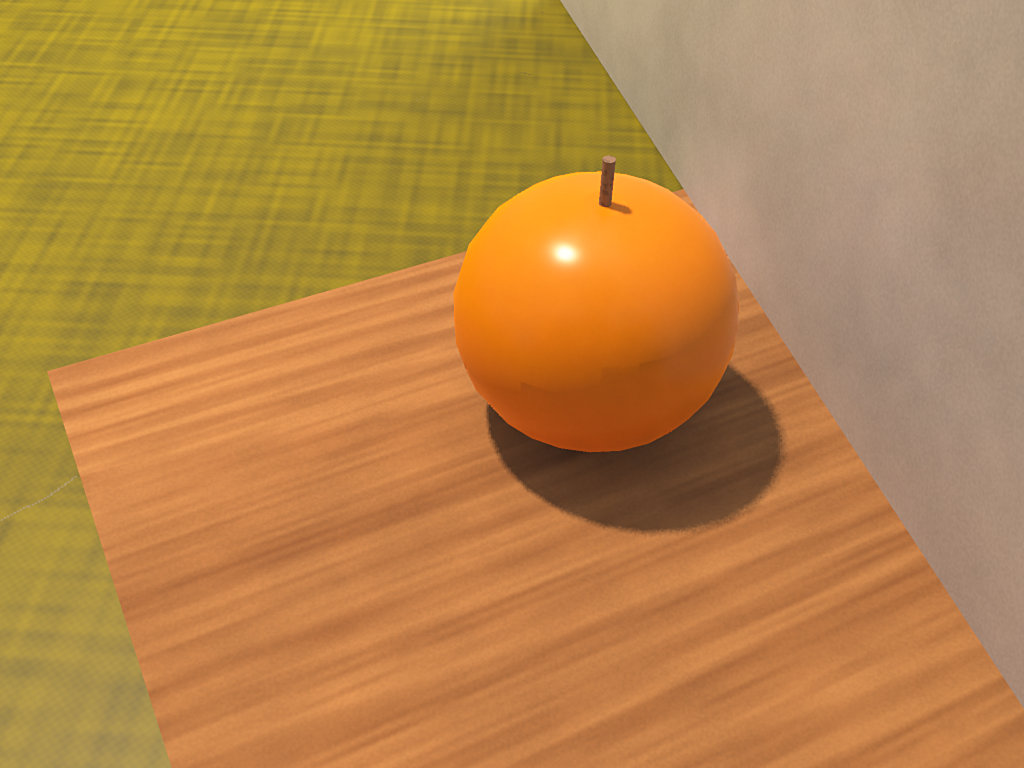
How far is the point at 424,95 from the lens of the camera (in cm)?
36.3

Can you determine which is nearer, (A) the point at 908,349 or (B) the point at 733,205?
(A) the point at 908,349

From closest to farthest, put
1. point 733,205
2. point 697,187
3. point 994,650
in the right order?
1. point 994,650
2. point 733,205
3. point 697,187

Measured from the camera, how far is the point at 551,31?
396 mm

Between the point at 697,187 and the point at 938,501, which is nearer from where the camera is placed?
the point at 938,501

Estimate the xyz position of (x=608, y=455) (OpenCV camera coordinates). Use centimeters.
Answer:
(2.1, 1.6, 25.1)

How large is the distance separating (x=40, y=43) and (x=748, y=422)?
27.4cm

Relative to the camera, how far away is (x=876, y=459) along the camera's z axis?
0.24m

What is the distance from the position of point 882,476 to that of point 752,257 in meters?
0.07

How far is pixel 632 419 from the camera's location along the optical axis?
22.4cm

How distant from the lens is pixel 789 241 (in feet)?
0.88

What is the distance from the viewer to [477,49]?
0.39 m

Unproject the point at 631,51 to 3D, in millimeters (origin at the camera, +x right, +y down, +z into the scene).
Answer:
(37, -102, 350)

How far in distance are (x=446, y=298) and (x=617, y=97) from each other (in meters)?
0.12

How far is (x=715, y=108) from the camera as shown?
0.974 feet

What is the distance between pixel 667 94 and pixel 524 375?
0.14 metres

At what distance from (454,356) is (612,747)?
0.11 m

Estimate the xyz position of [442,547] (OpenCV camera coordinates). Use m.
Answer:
(-0.014, 0.033, 0.232)

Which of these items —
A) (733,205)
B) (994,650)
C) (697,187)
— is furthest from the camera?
(697,187)

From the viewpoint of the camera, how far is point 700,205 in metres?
0.32

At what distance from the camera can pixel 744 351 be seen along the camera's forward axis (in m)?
0.28

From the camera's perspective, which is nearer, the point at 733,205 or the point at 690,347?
the point at 690,347

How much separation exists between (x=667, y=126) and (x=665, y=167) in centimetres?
1.2
